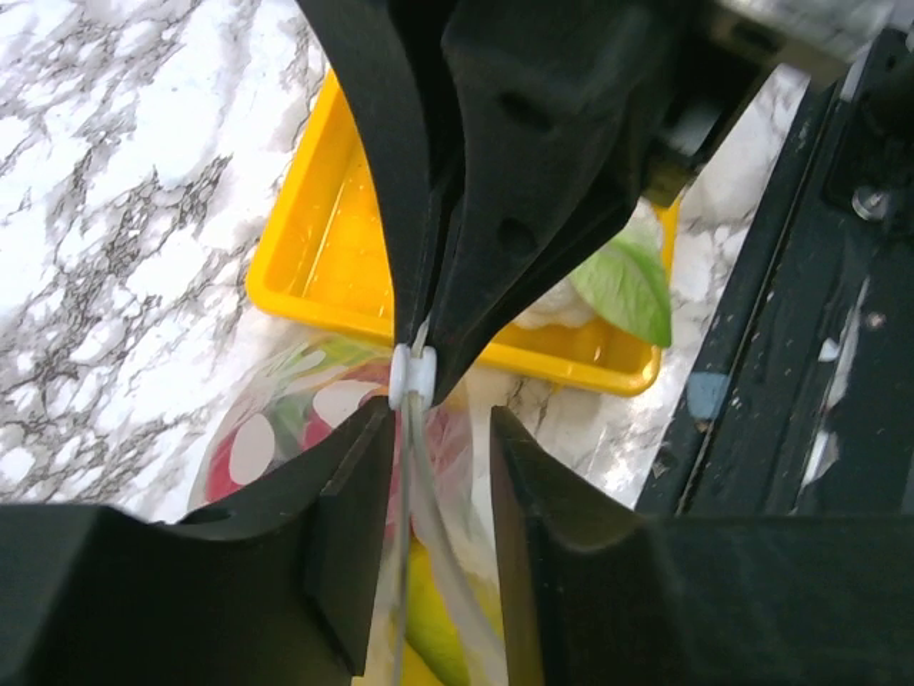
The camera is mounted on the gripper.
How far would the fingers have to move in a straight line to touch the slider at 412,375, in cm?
1.9 cm
